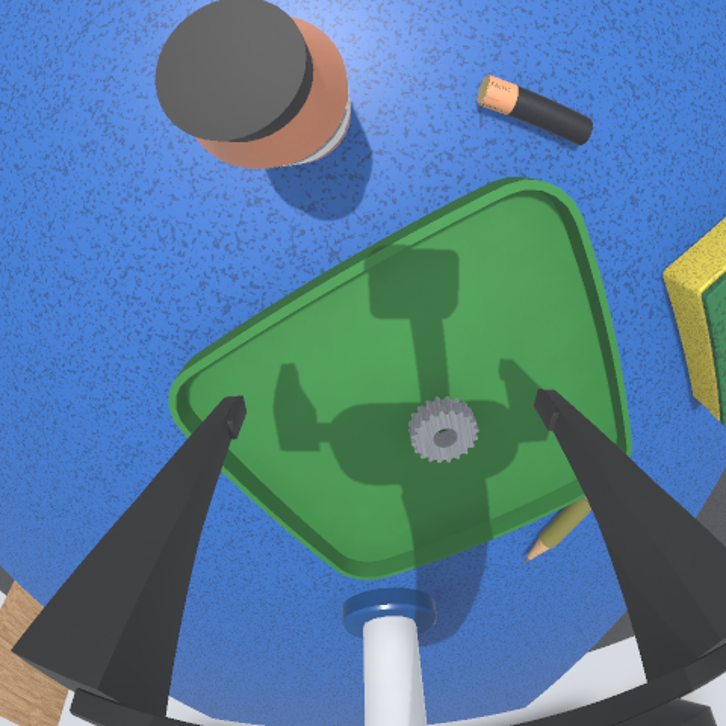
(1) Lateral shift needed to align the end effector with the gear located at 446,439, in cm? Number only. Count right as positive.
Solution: 3.6
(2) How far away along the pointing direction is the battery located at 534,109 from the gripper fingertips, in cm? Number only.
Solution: 5.2
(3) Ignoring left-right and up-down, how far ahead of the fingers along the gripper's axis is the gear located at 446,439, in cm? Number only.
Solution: 5.6
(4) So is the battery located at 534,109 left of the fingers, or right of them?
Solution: right
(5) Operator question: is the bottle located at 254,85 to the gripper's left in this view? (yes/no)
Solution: Yes
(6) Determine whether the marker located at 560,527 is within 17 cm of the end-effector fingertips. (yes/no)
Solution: No
